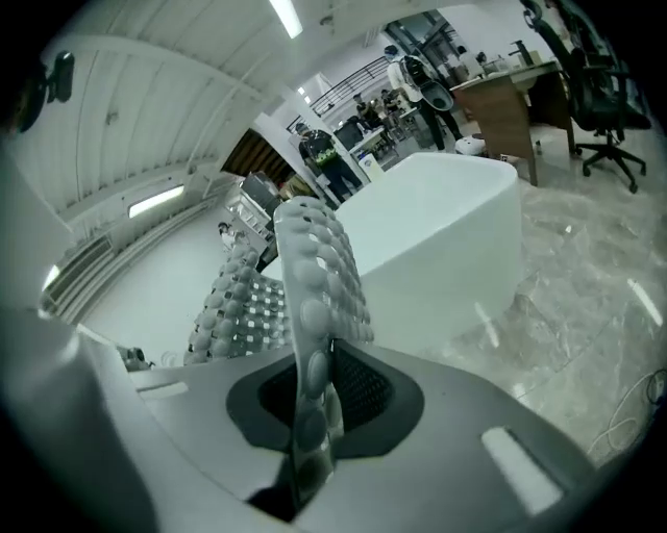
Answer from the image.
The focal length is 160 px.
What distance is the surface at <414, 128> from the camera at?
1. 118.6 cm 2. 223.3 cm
2.
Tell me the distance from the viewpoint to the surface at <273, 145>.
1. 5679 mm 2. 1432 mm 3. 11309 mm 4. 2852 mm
4.
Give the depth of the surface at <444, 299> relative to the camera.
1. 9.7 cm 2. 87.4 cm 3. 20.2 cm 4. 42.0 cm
4.
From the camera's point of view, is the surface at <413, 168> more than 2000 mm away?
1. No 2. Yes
1.
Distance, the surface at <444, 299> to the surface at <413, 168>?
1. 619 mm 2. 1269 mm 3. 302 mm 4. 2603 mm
1.
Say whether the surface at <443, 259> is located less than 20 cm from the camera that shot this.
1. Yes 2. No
2.
